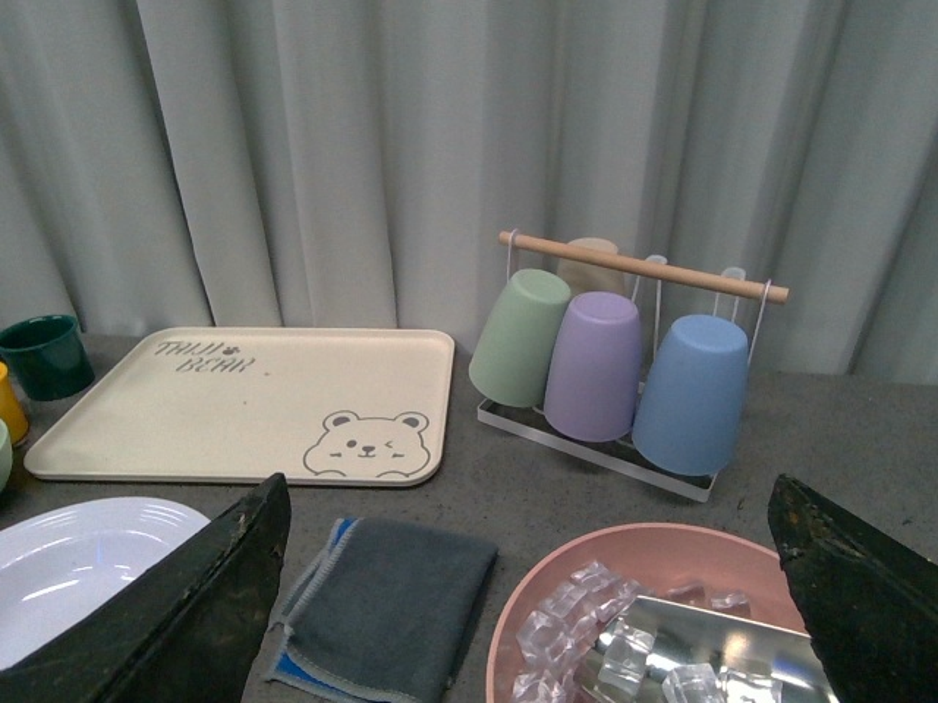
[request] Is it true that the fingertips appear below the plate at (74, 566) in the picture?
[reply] no
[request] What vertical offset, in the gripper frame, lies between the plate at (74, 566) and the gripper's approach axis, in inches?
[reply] down by 11
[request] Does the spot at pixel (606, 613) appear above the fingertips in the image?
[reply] no
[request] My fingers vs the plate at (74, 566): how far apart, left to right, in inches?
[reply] left by 12
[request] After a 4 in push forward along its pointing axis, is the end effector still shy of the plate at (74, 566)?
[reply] yes
